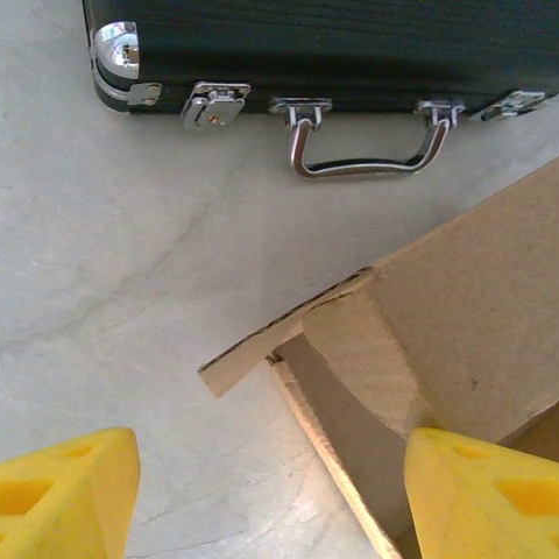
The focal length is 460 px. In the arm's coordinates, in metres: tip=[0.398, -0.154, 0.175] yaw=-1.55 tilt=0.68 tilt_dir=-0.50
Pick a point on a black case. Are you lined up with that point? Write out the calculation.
Black case: at (489, 58)
Where the gripper would land if lowered straight down: (159, 385)
Offset right in the picture: about 0.162 m
Offset up in the picture: about 0.172 m
Picture right, in the arm's axes = (cos(yaw), sin(yaw)) = (cos(-1.55), sin(-1.55)) = (0.021, -1.000)
Picture up, in the arm's axes = (-sin(yaw), cos(yaw)) = (1.000, 0.021)
Move = offset right * picture right + offset up * picture up = 0.162 * (0.021, -1.000) + 0.172 * (1.000, 0.021) = (0.175, -0.158) m
New position = tip + move = (0.398, -0.154) + (0.175, -0.158) = (0.573, -0.312) m
Length of the move = sqrt(0.175^2 + (-0.158)^2) = 0.236 m
Lined up (within 0.02 m)? 0.236 >= 0.02, so no
